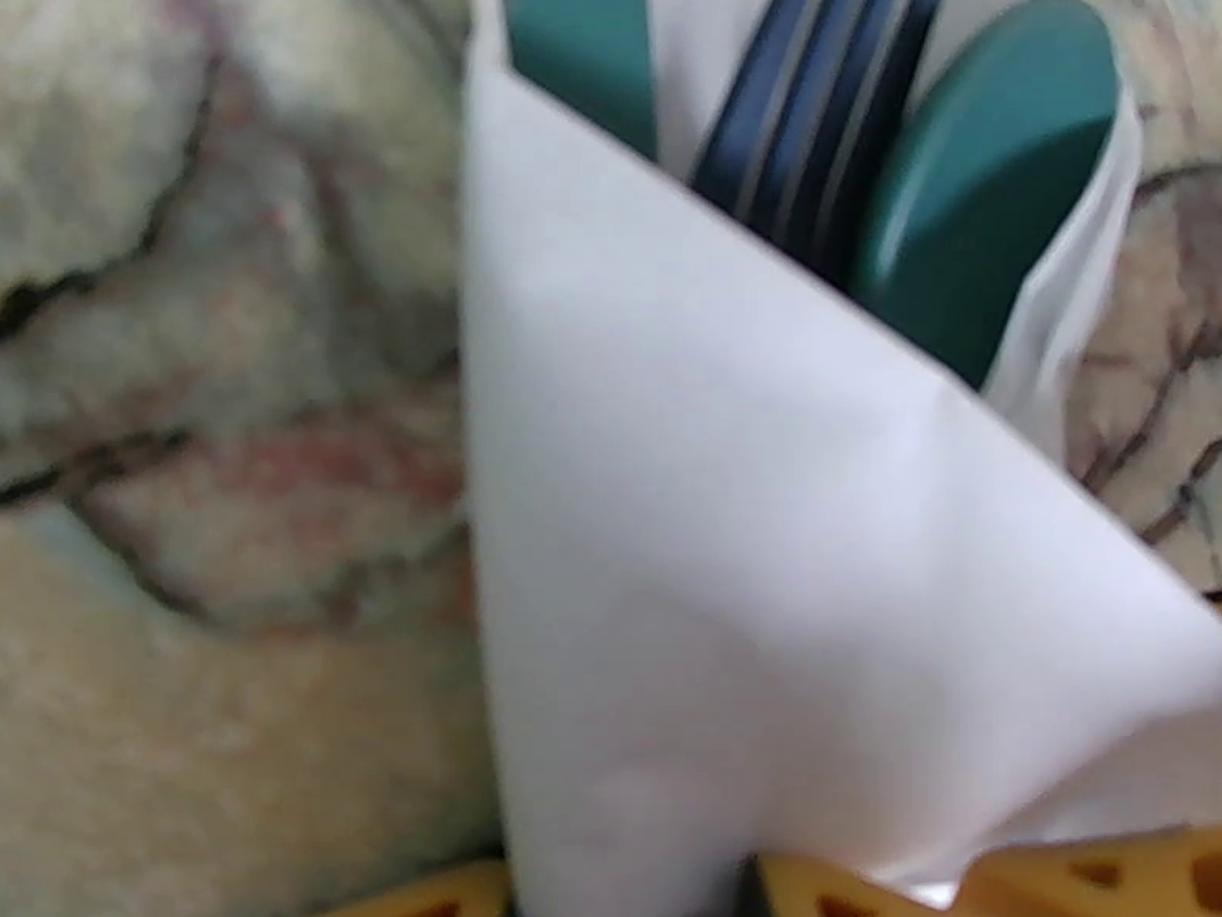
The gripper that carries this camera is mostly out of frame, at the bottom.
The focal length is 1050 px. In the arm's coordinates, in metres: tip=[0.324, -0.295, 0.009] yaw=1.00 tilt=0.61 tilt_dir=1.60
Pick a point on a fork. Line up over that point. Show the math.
Fork: pixel (784, 164)
Where the gripper would land: (588, 860)
Gap right in the picture ≈ 0.018 m
Gap up in the picture ≈ 0.064 m
Picture right, in the arm's axes = (cos(yaw), sin(yaw)) = (cos(1.00), sin(1.00)) = (0.540, 0.841)
Picture up, in the arm's axes = (-sin(yaw), cos(yaw)) = (-0.841, 0.540)
Move = gap right * picture right + gap up * picture up = 0.018 * (0.540, 0.841) + 0.064 * (-0.841, 0.540) = (-0.044, 0.050) m
New position = tip + move = (0.324, -0.295) + (-0.044, 0.050) = (0.280, -0.245) m
Length of the move = sqrt((-0.044)^2 + 0.050^2) = 0.067 m
Lined up already (within 0.02 m)? 0.067 >= 0.02, so no
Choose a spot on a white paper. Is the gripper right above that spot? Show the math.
White paper: pixel (791, 591)
Where the gripper would land: (588, 860)
Gap right in the picture ≈ 0.010 m
Gap up in the picture ≈ 0.031 m
Picture right, in the arm's axes = (cos(yaw), sin(yaw)) = (cos(1.00), sin(1.00)) = (0.540, 0.841)
Picture up, in the arm's axes = (-sin(yaw), cos(yaw)) = (-0.841, 0.540)
Move = gap right * picture right + gap up * picture up = 0.010 * (0.540, 0.841) + 0.031 * (-0.841, 0.540) = (-0.021, 0.025) m
New position = tip + move = (0.324, -0.295) + (-0.021, 0.025) = (0.303, -0.270) m
Length of the move = sqrt((-0.021)^2 + 0.025^2) = 0.033 m
Lined up (within 0.02 m)? 0.033 >= 0.02, so no
